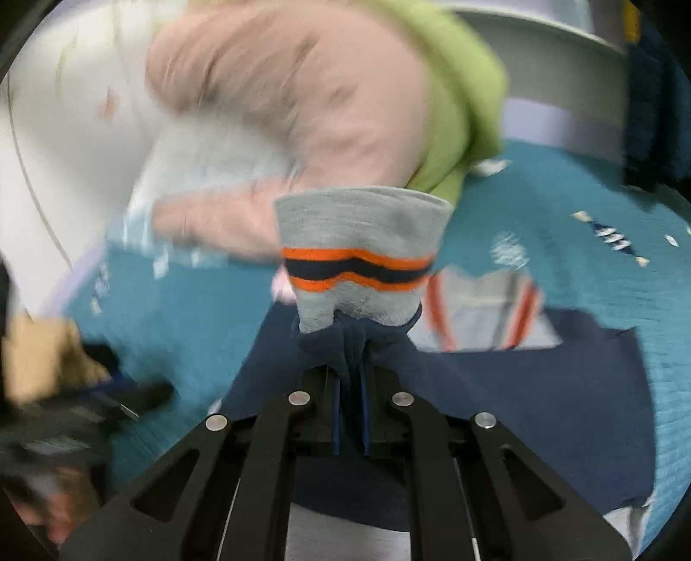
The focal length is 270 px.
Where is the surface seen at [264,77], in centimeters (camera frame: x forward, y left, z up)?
(20.0, 8.0, 20.4)

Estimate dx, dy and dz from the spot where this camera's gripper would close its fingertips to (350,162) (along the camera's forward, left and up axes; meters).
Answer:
(0.099, -0.004, 0.147)

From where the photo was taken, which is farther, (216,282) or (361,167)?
(216,282)

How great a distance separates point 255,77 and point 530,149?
2.181 ft

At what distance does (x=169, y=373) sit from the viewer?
0.251 metres

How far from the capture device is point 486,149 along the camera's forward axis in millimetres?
335

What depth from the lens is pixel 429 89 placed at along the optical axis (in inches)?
9.33

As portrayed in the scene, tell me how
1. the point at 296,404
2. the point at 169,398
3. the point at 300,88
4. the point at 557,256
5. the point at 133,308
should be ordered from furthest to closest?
the point at 133,308 > the point at 557,256 > the point at 169,398 > the point at 300,88 > the point at 296,404

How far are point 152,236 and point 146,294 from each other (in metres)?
0.145

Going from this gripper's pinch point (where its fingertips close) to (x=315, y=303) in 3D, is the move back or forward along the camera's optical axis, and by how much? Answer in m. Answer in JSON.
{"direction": "back", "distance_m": 0.022}

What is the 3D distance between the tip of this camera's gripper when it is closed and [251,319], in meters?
0.195

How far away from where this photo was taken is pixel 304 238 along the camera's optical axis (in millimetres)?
93

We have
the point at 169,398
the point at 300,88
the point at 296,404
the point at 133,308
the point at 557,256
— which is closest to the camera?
the point at 296,404

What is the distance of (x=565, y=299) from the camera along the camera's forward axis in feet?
0.734

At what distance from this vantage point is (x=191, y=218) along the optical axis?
1.081ft

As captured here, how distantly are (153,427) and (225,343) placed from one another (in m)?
0.136

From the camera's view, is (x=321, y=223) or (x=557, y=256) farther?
(x=557, y=256)

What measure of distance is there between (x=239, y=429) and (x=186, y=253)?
42.3 cm

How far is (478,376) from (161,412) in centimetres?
31.6

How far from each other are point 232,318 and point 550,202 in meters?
0.529

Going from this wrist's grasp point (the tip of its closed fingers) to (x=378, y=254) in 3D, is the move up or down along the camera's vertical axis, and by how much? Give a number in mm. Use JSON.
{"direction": "up", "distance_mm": 46}

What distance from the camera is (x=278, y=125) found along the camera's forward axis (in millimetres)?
231

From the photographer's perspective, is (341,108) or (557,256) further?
(557,256)

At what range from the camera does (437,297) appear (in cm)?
26.2

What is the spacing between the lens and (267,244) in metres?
0.300

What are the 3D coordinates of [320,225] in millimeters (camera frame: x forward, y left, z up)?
(90, 8, 19)

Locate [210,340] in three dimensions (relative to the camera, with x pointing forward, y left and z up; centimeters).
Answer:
(27.9, 15.7, -6.8)
